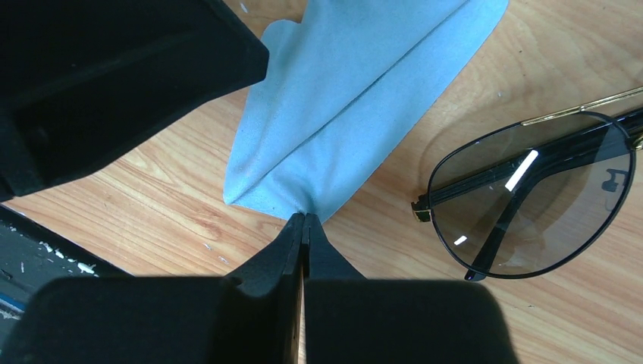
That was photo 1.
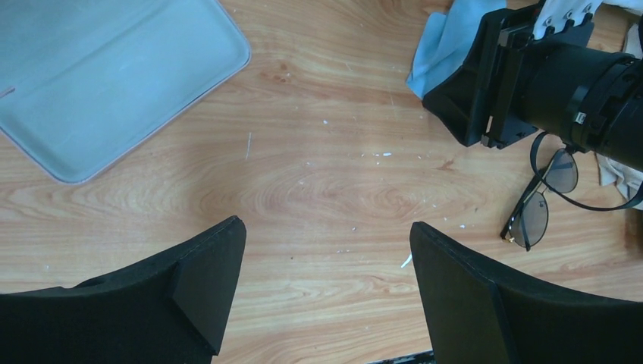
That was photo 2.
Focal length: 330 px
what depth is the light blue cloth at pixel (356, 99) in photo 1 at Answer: around 12.7 centimeters
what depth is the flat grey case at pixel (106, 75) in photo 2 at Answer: around 22.7 centimeters
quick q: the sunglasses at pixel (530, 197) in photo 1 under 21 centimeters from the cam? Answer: yes
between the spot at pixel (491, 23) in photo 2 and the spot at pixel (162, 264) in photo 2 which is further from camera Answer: the spot at pixel (491, 23) in photo 2
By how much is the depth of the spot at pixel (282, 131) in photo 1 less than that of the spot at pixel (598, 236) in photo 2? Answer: 31.9 centimeters
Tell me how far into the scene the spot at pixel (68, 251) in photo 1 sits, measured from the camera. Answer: around 19.8 centimeters
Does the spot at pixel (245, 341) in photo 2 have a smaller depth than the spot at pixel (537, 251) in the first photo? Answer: no
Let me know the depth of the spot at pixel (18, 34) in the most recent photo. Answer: around 20.8 centimeters
